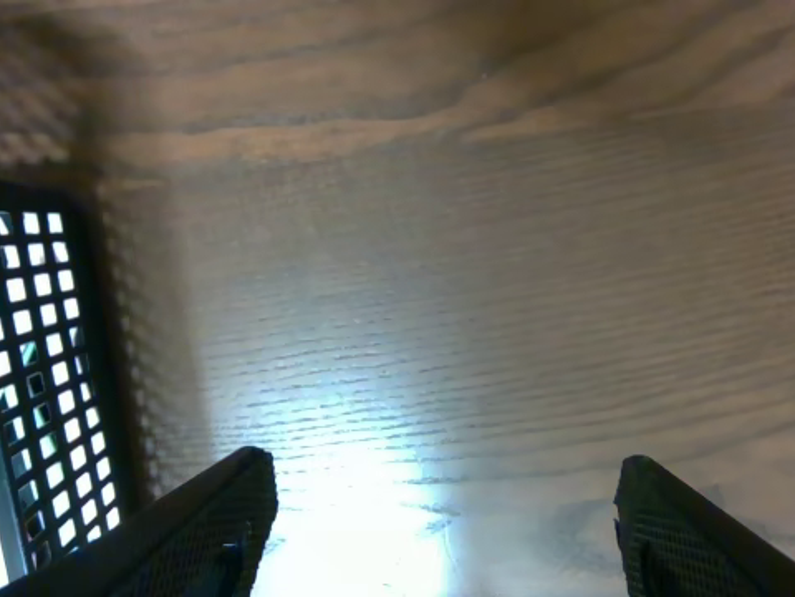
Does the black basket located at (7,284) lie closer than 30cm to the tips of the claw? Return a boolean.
true

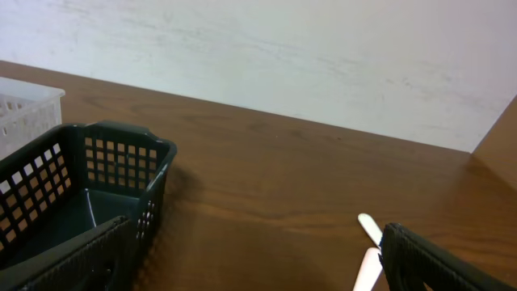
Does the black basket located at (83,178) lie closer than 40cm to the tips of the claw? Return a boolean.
true

